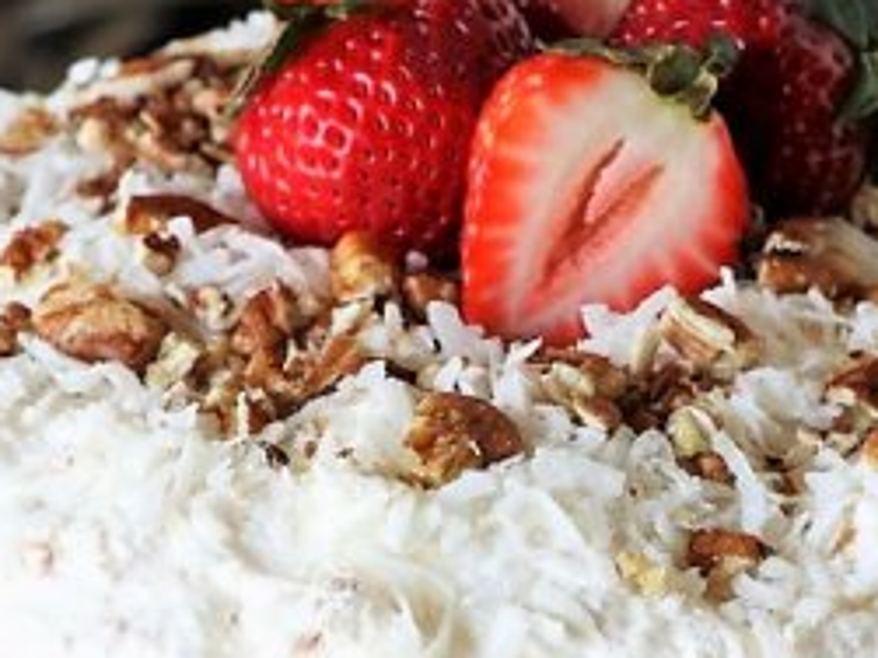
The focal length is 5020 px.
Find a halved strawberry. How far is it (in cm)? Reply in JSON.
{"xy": [599, 187], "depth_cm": 57.8}
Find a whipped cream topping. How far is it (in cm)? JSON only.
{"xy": [568, 526], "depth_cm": 54.5}
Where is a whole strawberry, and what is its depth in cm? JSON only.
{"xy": [376, 106], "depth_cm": 58.8}
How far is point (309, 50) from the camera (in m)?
0.594
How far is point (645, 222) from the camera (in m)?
0.581
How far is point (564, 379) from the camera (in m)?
0.567
